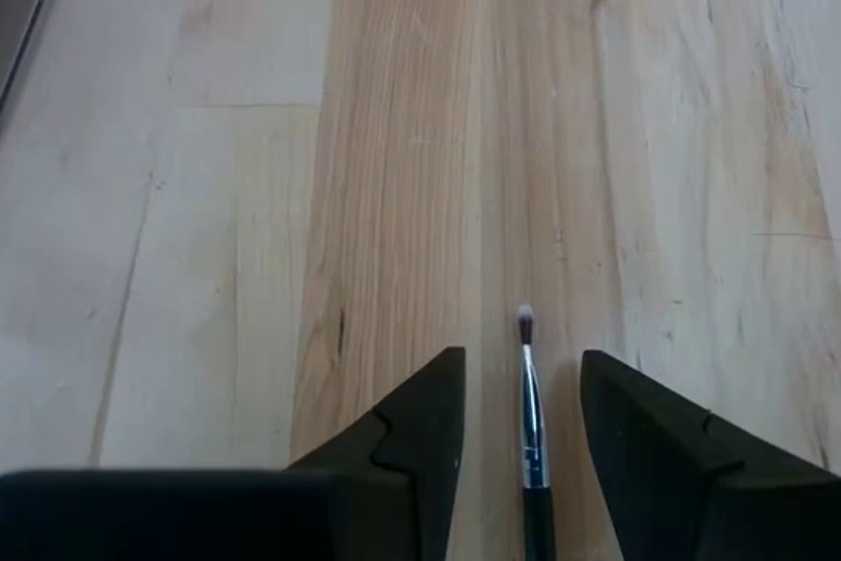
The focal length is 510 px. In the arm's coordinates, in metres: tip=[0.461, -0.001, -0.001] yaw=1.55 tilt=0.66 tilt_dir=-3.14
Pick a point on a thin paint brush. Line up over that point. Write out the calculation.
Thin paint brush: at (527, 421)
Spot straight below the gripper: (523, 373)
Offset right in the picture ≈ 0.000 m
Offset up in the picture ≈ -0.010 m
Picture right, in the arm's axes = (cos(yaw), sin(yaw)) = (cos(1.55), sin(1.55)) = (0.021, 1.000)
Picture up, in the arm's axes = (-sin(yaw), cos(yaw)) = (-1.000, 0.021)
Move = offset right × picture right + offset up × picture up = 0.000 × (0.021, 1.000) + (-0.010) × (-1.000, 0.021) = (0.010, 0.000) m
Goal = tip + move = (0.461, -0.001) + (0.010, 0.000) = (0.471, -0.001) m
Length of the move = √(0.010² + 0.000²) = 0.010 m
Lined up to begin with (within 0.02 m)? 0.010 < 0.02, so yes
